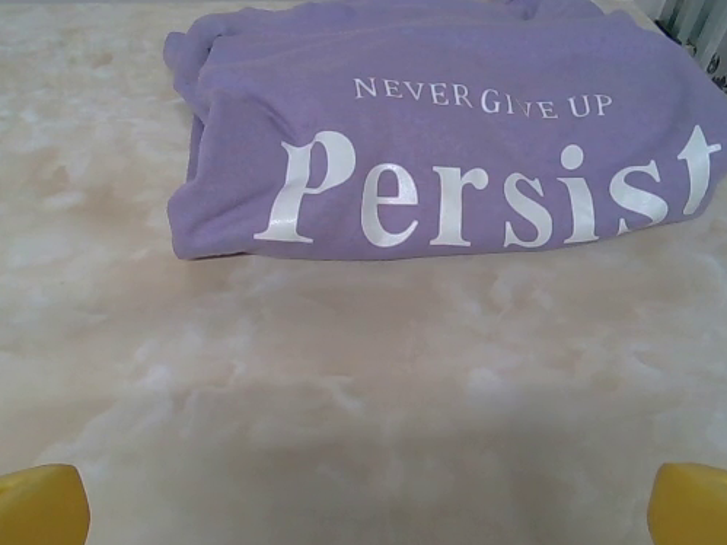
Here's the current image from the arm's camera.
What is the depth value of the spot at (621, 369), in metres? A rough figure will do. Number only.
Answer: 0.20
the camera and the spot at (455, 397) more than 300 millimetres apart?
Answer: No
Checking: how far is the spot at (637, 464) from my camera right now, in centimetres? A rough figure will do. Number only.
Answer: 18
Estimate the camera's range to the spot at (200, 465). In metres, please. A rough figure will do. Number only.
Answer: 0.18
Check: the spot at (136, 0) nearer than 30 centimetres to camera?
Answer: No
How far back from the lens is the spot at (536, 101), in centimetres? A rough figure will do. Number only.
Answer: 25
